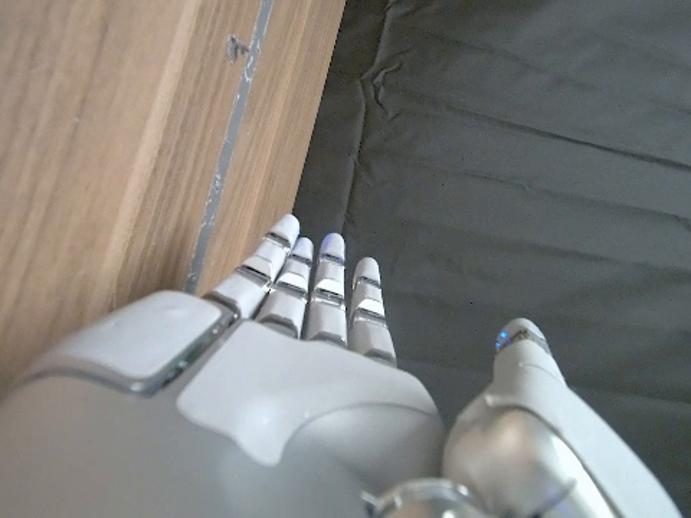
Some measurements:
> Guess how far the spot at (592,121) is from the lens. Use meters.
~0.534 m.
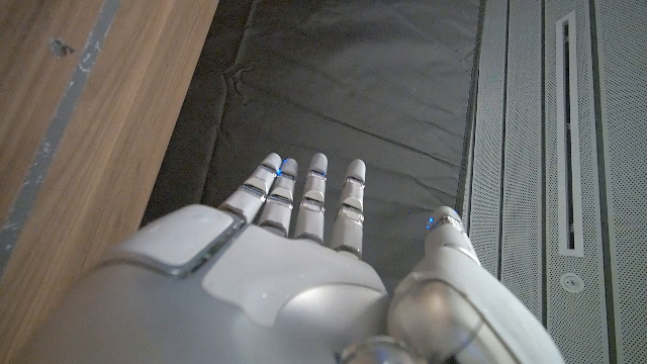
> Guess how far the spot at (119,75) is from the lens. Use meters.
~0.268 m.
